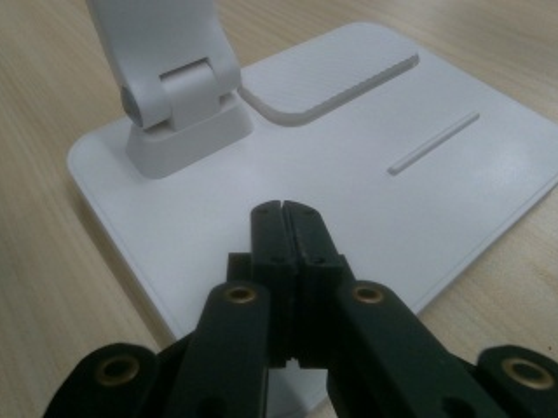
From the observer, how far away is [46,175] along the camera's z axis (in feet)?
0.49

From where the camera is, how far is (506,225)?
131mm

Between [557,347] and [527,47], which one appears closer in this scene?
[557,347]

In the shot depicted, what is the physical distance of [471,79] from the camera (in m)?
0.18

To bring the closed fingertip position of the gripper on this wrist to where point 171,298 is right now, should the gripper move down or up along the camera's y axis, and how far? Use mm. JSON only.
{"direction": "down", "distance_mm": 19}

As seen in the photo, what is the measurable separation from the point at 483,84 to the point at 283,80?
0.301 feet

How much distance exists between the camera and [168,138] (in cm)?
12.4

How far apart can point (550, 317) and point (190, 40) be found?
0.14 m

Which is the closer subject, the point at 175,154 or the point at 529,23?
the point at 175,154

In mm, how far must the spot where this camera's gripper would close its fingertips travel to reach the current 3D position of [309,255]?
34

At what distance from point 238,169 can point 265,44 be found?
12.0cm

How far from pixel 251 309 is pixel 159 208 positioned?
0.228ft

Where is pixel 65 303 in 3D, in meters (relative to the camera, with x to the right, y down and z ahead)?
(-0.068, 0.030, 0.115)

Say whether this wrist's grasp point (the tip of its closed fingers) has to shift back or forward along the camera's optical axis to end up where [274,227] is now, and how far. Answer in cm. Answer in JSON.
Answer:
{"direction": "back", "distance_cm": 2.2}

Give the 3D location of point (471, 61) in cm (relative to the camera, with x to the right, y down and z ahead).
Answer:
(10.8, -8.3, 22.2)

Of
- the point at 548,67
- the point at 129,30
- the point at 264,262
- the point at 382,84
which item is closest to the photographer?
the point at 264,262

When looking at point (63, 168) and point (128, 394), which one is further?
point (63, 168)

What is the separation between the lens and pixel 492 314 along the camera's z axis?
0.12 m

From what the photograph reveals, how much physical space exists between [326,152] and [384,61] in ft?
0.21

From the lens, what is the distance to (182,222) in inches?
4.74

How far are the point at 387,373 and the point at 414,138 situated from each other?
11.8 centimetres

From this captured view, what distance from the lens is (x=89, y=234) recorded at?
0.433 ft

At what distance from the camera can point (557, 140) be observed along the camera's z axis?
16.0 centimetres

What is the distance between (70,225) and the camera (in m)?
0.13

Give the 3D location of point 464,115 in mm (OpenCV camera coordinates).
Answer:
(76, -39, 163)

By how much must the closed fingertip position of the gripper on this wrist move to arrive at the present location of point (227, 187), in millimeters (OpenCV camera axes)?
(-17, -14, 18)

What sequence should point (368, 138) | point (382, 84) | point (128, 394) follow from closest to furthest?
point (128, 394), point (368, 138), point (382, 84)
